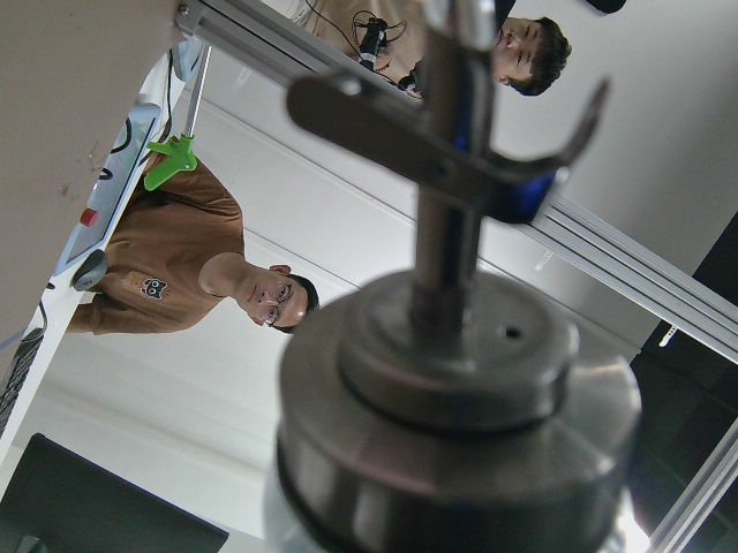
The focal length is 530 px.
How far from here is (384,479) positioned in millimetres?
122

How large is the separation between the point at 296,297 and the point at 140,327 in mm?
469

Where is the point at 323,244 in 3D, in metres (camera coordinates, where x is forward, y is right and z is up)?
(2.540, -0.224, 0.143)

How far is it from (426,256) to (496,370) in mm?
34

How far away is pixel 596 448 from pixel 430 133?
88 mm

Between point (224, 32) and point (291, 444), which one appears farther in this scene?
point (224, 32)

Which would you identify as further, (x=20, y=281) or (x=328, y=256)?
(x=328, y=256)

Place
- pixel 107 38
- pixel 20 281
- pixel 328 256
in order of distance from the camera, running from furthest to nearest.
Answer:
pixel 328 256 → pixel 20 281 → pixel 107 38

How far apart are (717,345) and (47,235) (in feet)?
2.711

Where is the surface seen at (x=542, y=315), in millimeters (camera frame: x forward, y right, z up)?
(152, 49, -12)

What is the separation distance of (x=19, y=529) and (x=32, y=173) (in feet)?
2.172

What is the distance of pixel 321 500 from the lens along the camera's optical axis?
0.134 m

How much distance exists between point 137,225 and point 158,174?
0.439 m

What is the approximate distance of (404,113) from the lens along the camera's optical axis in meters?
0.127

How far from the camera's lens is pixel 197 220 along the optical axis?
4.926ft

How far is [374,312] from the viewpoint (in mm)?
150

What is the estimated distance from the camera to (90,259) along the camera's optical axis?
3.751ft

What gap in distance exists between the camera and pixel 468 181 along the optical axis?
0.419ft

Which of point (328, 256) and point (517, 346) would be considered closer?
point (517, 346)

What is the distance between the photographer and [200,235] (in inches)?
59.85

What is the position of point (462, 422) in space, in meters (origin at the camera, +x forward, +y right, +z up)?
(0.128, 0.022, -0.035)

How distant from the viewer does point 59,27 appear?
1.111 feet

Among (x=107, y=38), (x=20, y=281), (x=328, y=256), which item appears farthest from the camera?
(x=328, y=256)
